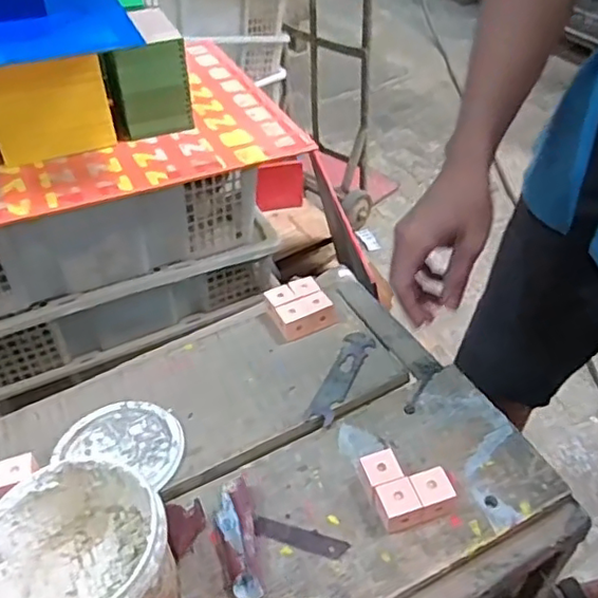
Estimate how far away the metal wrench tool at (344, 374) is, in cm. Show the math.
Edge pixels: (362, 332), (311, 418)
True span across the line of sight ~ 10.7 cm
Apparent span = sqrt((362 - 311)**2 + (418 - 332)**2) = 100 px
Focal length ~ 620 px
Distance from the camera = focal length * true span / apparent span = 620 * 10.7 / 100 = 66.3 cm
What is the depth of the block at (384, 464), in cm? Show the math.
Edge pixels: (363, 473), (398, 461)
True span across the line of sight ~ 3.3 cm
Apparent span = sqrt((398 - 363)**2 + (473 - 461)**2) = 37 px
Distance from the camera = focal length * true span / apparent span = 620 * 3.3 / 37 = 55.3 cm
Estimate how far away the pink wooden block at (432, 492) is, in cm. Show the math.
Edge pixels: (425, 470), (445, 513)
True span across the line of sight ~ 4.2 cm
Apparent span = sqrt((445 - 425)**2 + (513 - 470)**2) = 47 px
Distance from the camera = focal length * true span / apparent span = 620 * 4.2 / 47 = 55.4 cm
